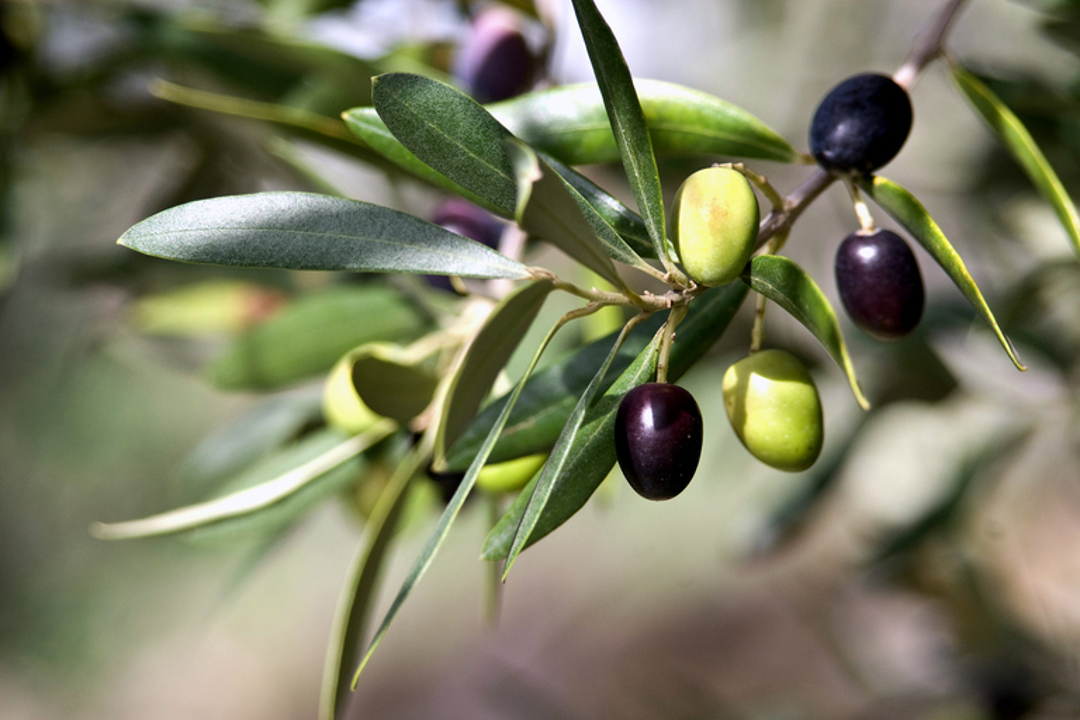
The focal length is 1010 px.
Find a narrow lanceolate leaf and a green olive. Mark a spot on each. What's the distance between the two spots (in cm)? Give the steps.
Narrow lanceolate leaf: at (312, 238), depth: about 14.8 cm
Green olive: at (775, 409), depth: about 15.8 cm
Gap in the image plane: about 7.5 cm
Depth gap = 15.8 - 14.8 = 1.0 cm
Distance = sqrt(gap in the image plane^2 + depth gap^2) = sqrt(7.5^2 + 1.0^2) = 7.6 cm
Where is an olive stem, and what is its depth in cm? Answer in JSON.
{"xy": [668, 341], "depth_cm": 15.2}
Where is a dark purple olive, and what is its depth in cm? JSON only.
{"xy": [658, 439], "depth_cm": 13.9}
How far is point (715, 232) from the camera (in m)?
0.147
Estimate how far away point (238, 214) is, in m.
0.146
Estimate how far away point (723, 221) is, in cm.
14.7
